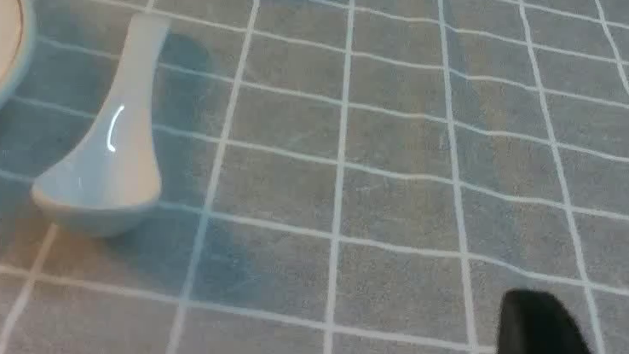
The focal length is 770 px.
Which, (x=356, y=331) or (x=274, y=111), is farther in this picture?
(x=274, y=111)

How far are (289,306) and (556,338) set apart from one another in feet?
0.57

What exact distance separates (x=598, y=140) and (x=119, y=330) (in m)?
0.23

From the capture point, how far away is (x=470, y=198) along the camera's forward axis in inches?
12.39

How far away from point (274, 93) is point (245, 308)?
0.370 ft

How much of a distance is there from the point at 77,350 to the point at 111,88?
0.11 metres

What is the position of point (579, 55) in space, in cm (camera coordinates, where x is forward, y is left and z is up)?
(40.8, -14.1, 6.5)

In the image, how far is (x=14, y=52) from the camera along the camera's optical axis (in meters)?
0.30

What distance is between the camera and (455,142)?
13.29 inches

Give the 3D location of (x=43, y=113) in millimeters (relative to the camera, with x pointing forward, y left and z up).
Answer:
(300, 105, 24)

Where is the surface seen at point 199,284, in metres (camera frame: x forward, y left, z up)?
(0.261, 0.039, -0.036)

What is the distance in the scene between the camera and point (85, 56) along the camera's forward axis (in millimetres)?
329

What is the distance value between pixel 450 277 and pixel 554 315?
0.19m

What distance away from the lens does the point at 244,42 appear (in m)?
0.36

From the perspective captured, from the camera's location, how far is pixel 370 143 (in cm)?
32.7

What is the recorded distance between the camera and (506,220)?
1.018ft

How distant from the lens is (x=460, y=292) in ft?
0.92

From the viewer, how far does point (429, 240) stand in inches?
11.59

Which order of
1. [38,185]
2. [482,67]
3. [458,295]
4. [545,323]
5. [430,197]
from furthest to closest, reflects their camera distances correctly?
[482,67], [430,197], [458,295], [38,185], [545,323]

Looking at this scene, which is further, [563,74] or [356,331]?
[563,74]

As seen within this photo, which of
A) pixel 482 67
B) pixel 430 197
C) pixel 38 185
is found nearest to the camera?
pixel 38 185

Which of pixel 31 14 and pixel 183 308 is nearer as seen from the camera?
pixel 183 308

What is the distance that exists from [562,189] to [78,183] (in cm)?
19.8
